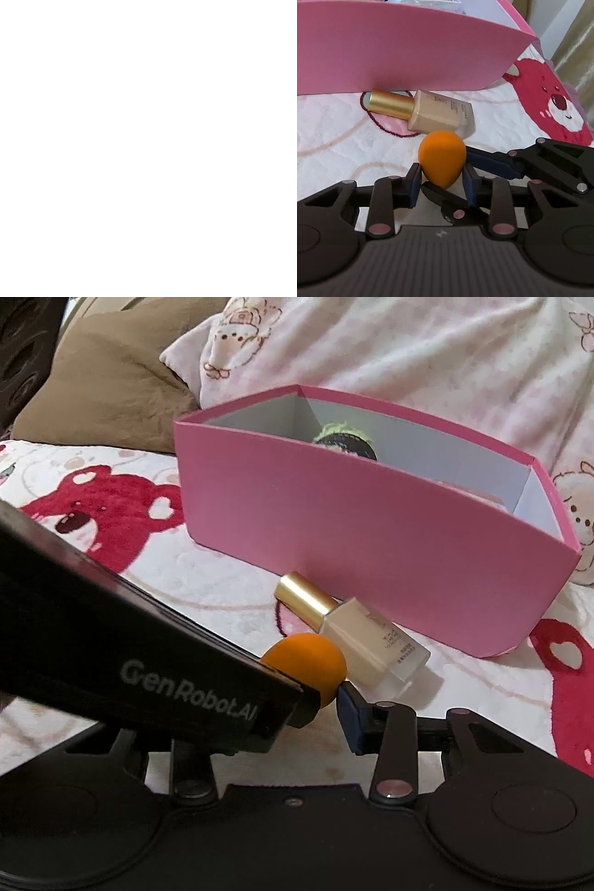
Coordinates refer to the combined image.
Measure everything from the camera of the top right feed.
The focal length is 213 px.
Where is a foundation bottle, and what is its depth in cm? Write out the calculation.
Location: (435, 114)
Edge pixels: (416, 131), (423, 91)
Span in pixels = √((423 − 416)² + (131 − 91)²) = 41 px
Physical span ≈ 4.1 cm
Depth = focal length × physical span / span in pixels = 213 × 4.1 / 41 = 21.3 cm
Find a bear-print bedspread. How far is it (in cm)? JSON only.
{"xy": [305, 128], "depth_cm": 16.8}
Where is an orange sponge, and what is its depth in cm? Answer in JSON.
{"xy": [441, 162], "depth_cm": 15.0}
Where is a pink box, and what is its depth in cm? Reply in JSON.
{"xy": [382, 46], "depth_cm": 16.6}
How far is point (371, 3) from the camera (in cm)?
12.5
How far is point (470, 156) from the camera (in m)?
0.173
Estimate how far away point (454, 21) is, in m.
0.164
